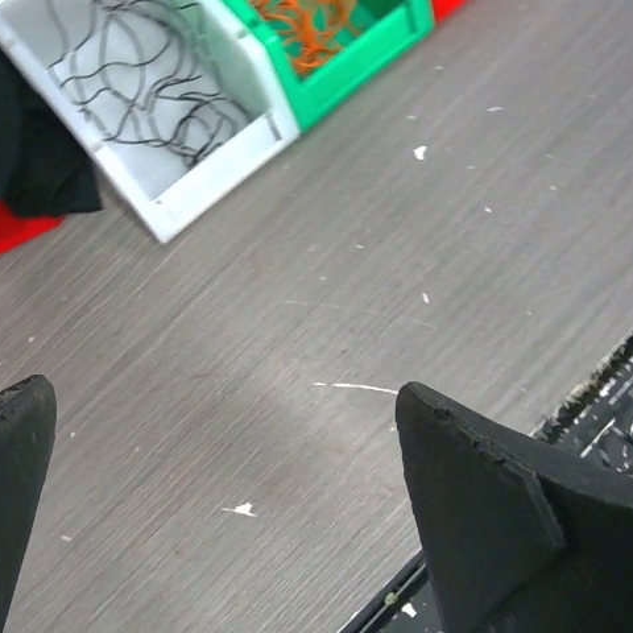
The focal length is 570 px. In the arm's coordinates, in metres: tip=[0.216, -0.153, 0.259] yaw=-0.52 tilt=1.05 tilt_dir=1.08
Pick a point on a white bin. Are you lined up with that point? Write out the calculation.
White bin: at (71, 42)
Spot straight below the gripper: (242, 408)
Offset right in the image ~ -0.118 m
Offset up in the image ~ 0.250 m
Image right, in the arm's axes = (cos(yaw), sin(yaw)) = (cos(-0.52), sin(-0.52)) = (0.868, -0.497)
Image up, in the arm's axes = (-sin(yaw), cos(yaw)) = (0.497, 0.868)
Move = offset right * image right + offset up * image up = -0.118 * (0.868, -0.497) + 0.250 * (0.497, 0.868) = (0.022, 0.276) m
Goal = tip + move = (0.216, -0.153) + (0.022, 0.276) = (0.238, 0.123) m
Distance to move = sqrt(0.022**2 + 0.276**2) = 0.277 m
Lined up (within 0.02 m)? 0.277 >= 0.02, so no
